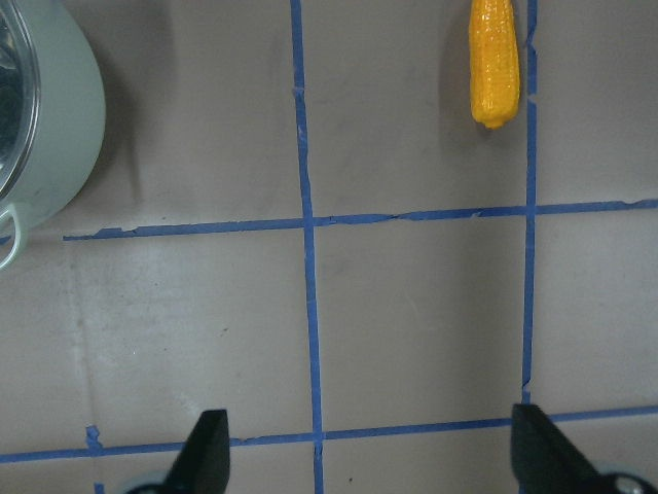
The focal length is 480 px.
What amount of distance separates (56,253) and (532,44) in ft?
1.745

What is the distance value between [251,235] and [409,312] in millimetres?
189

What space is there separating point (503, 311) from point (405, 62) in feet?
0.935

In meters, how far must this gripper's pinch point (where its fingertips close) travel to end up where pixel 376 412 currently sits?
0.397

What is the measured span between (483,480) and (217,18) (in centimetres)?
58.0

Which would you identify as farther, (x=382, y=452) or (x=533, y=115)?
(x=382, y=452)

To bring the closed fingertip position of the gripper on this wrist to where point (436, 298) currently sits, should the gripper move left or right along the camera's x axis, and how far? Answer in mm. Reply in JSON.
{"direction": "right", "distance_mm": 99}

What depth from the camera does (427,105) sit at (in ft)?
1.595

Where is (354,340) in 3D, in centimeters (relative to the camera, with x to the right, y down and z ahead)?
(2.1, 10.5, 51.9)

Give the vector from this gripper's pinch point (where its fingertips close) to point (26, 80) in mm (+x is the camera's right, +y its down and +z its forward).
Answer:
(-232, -177, 179)

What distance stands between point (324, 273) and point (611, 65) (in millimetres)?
368

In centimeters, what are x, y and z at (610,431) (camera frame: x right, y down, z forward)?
(32.2, 22.0, 55.4)

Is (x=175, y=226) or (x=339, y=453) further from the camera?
(x=339, y=453)

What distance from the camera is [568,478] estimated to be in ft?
0.364

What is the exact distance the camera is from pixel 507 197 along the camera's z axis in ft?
1.657

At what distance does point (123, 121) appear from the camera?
0.471 m

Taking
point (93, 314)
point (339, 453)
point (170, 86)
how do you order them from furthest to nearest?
1. point (339, 453)
2. point (93, 314)
3. point (170, 86)

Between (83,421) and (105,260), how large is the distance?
0.594ft

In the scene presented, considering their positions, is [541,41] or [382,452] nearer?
[541,41]

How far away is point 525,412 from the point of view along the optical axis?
13.7 cm

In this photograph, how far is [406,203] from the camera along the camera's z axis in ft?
1.640

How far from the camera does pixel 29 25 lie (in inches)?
13.21

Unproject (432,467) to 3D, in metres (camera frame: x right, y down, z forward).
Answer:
(0.112, 0.258, 0.547)

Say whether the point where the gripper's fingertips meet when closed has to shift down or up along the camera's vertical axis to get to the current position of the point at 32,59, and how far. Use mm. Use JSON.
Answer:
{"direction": "up", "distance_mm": 191}

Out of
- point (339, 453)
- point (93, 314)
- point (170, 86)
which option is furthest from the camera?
point (339, 453)

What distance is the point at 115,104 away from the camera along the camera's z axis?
1.535 ft

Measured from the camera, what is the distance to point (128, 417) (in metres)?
0.517
